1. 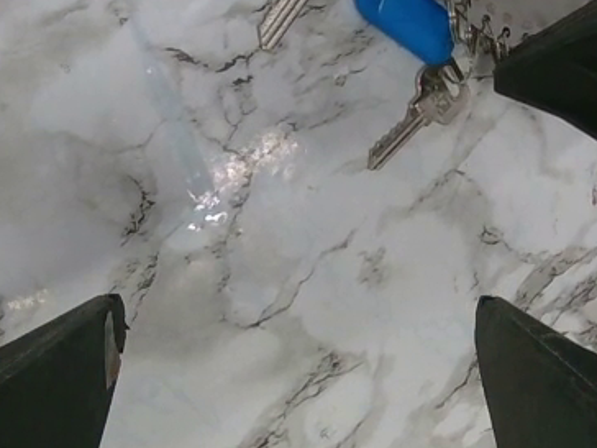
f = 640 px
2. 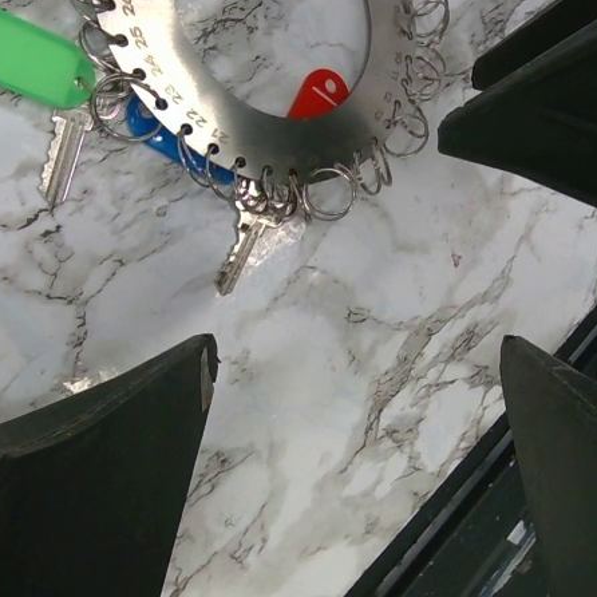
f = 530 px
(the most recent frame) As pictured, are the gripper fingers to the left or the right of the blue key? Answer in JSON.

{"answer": "right"}

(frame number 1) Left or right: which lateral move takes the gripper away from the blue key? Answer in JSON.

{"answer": "left"}

